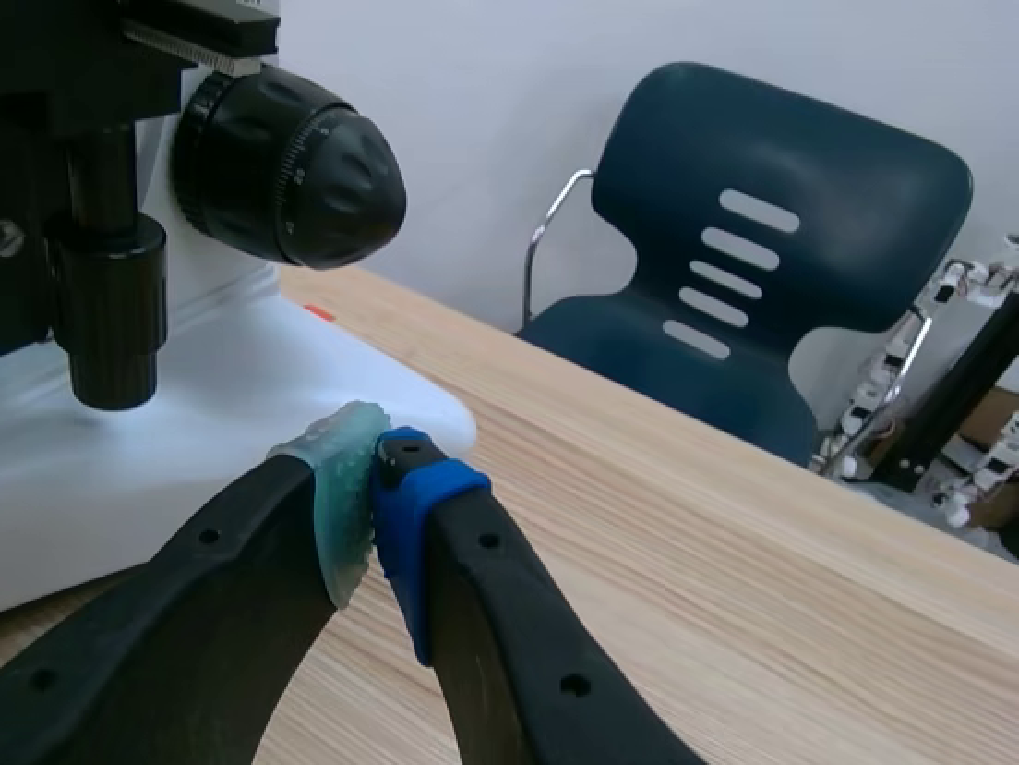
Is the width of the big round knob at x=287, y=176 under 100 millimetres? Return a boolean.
true
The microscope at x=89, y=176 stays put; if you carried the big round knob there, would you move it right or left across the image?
left
